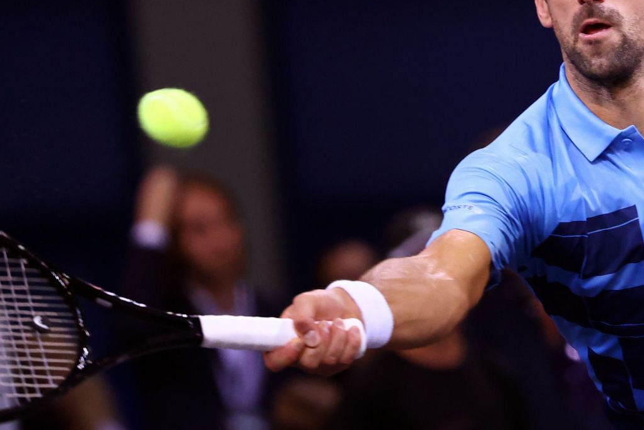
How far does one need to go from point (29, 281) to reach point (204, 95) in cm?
1064

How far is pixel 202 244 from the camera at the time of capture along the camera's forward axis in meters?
10.2

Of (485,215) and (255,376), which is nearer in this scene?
(485,215)

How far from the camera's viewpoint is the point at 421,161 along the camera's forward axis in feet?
56.3

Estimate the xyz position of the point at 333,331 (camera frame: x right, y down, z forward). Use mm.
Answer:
(17, 169, 4272)

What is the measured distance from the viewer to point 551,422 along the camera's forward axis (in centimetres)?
913

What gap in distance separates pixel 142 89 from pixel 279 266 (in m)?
1.25

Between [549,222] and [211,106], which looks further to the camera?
[211,106]

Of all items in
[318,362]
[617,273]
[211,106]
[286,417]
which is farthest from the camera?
[211,106]

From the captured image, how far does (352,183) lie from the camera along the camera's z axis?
56.3 ft

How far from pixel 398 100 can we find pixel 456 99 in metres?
0.34

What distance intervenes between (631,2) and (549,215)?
0.42 meters

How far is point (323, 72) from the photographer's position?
1723cm

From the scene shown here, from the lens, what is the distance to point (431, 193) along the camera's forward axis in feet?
56.1

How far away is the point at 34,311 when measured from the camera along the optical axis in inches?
232

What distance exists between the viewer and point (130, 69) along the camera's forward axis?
1682 cm

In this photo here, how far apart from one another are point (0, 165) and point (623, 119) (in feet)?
35.2

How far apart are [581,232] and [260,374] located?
5296 mm

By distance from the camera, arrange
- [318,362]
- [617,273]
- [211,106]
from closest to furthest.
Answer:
[318,362] < [617,273] < [211,106]

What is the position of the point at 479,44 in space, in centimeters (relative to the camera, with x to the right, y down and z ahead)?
(91, -98, 1699)

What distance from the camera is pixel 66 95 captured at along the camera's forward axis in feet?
55.7

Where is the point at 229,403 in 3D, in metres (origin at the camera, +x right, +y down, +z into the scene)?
(-0.32, 0.65, 10.25)

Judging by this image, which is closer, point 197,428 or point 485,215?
point 485,215
